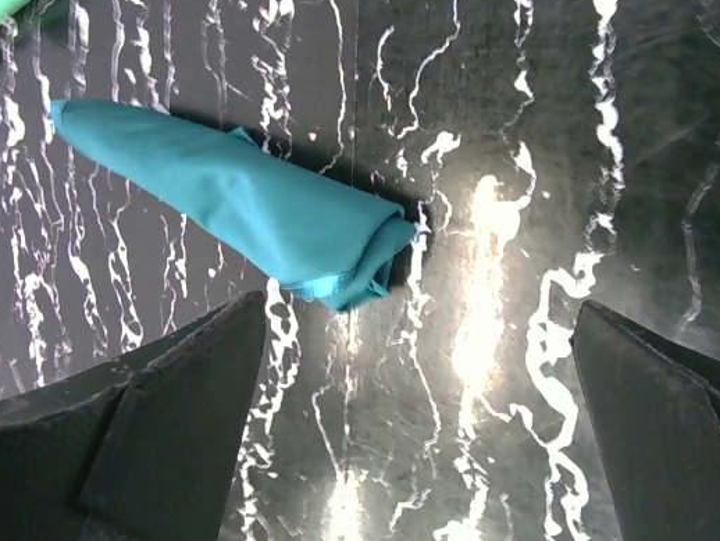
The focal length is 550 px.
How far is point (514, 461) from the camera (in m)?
0.274
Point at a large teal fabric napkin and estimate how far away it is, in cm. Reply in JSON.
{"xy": [323, 235], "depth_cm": 25.9}
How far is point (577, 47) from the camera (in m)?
0.231
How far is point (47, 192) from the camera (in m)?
0.447
